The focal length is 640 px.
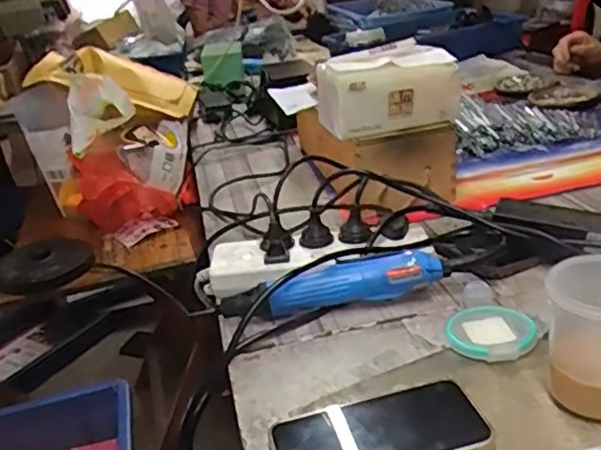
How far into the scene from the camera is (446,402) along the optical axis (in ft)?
1.491

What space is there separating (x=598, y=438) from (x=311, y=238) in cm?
32.1

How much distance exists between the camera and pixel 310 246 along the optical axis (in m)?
0.657

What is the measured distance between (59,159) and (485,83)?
2.519 ft

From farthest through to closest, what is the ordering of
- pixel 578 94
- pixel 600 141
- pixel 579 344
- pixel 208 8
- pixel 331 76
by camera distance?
pixel 208 8 → pixel 578 94 → pixel 600 141 → pixel 331 76 → pixel 579 344

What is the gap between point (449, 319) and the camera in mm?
559

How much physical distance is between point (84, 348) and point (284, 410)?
132.3 cm

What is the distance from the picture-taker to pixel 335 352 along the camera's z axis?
547 millimetres

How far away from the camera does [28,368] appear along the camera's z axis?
156.1 cm

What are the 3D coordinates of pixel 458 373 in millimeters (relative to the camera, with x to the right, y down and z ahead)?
(125, 118, 504)

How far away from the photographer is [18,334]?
1651 mm

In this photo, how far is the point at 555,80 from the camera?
3.532 ft

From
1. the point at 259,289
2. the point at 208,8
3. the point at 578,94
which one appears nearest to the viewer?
the point at 259,289

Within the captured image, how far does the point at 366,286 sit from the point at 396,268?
3.2cm

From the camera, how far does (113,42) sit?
1.360 meters

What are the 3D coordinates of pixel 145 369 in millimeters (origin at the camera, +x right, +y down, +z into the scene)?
(-367, 342, 1521)

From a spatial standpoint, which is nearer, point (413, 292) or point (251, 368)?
point (251, 368)

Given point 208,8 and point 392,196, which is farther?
point 208,8

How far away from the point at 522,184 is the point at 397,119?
0.195 m

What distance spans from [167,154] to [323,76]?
0.395 m

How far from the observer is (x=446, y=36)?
4.408ft

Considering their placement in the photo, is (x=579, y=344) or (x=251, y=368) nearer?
(x=579, y=344)

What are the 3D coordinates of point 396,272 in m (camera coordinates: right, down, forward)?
(0.087, 0.043, 0.578)
